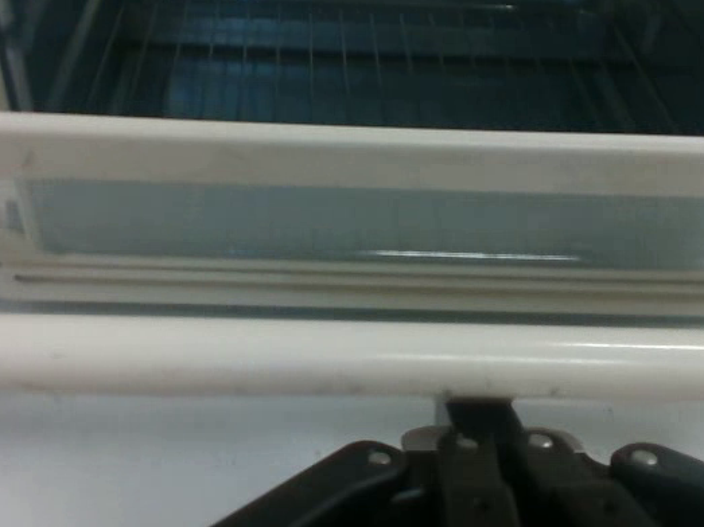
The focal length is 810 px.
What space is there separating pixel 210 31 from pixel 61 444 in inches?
13.20

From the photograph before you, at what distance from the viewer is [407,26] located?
62.4 cm

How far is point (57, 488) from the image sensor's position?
14.68 inches

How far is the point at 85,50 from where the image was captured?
0.497 metres

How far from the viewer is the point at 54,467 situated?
381 millimetres

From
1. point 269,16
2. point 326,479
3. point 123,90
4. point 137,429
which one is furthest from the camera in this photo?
point 269,16

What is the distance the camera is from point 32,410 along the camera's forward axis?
0.403 m

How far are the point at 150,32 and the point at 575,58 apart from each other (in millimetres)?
309

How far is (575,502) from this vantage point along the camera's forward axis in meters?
0.114

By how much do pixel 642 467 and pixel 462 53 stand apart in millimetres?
507

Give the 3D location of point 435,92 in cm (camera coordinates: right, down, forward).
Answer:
(5.8, -12.0, 57.3)

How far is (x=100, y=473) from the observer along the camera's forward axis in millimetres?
380

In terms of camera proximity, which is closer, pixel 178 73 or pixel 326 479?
pixel 326 479

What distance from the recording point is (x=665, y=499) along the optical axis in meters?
0.133

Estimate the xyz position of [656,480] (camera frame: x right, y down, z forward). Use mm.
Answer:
(49, 35, 133)

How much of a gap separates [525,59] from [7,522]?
455mm

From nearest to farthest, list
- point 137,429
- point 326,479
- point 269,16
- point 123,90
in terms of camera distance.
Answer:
point 326,479, point 137,429, point 123,90, point 269,16

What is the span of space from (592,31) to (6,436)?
1.632 ft

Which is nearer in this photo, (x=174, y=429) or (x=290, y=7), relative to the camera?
(x=174, y=429)

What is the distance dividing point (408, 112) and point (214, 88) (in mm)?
134

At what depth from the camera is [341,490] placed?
0.122 m

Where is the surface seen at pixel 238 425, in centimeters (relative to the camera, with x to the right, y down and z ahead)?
(-5.7, 8.2, 40.7)

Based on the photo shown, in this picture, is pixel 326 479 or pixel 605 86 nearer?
pixel 326 479
